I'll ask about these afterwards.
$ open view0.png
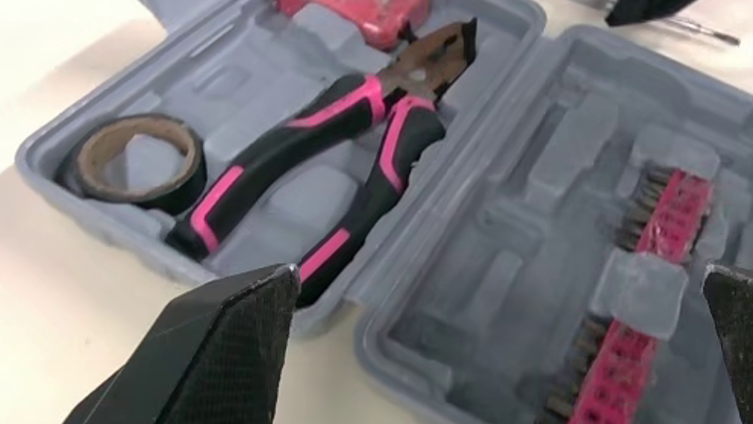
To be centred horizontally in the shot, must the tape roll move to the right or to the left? right
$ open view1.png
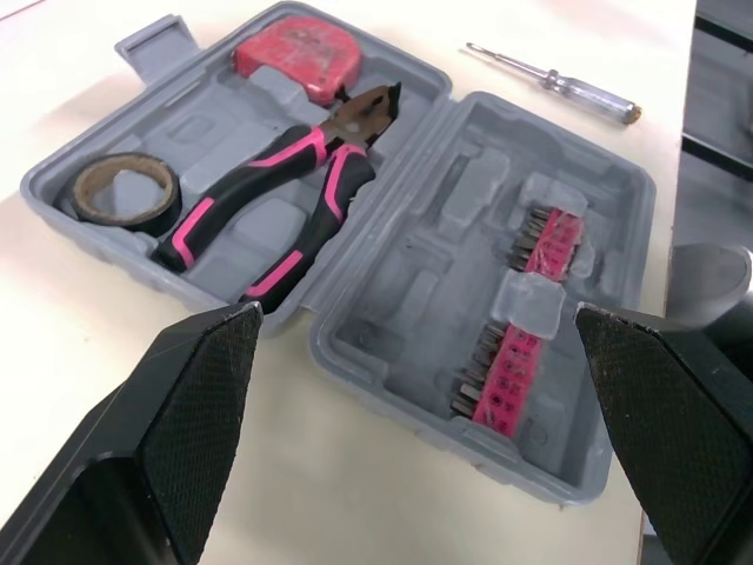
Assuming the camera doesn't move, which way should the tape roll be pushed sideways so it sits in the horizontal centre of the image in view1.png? right
